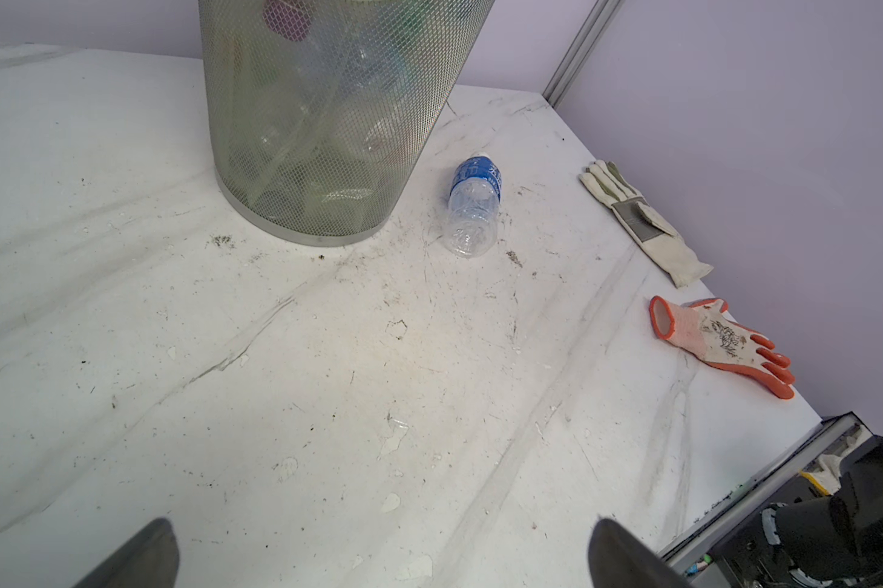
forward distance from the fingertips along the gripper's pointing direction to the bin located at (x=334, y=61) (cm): 27.7
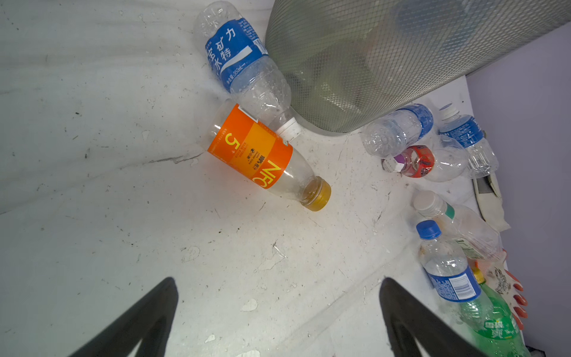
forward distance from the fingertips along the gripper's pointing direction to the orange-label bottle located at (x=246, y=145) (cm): 12.8
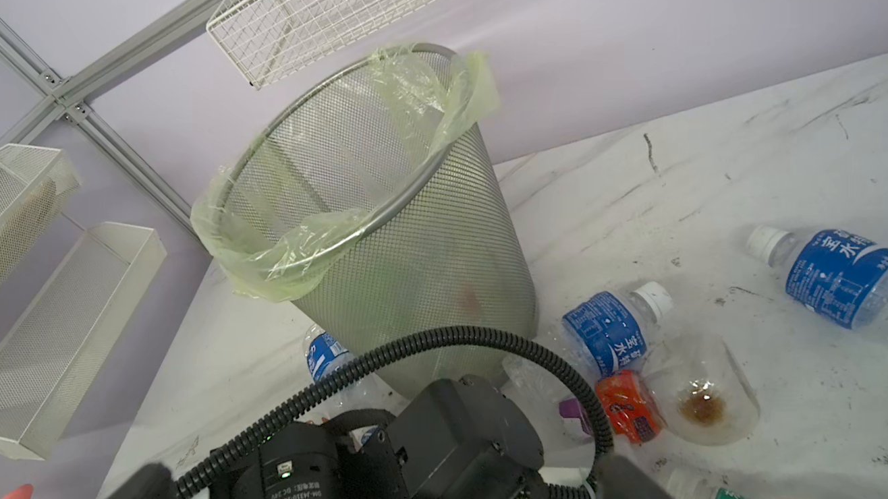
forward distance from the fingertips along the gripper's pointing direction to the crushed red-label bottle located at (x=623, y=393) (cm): 21.3
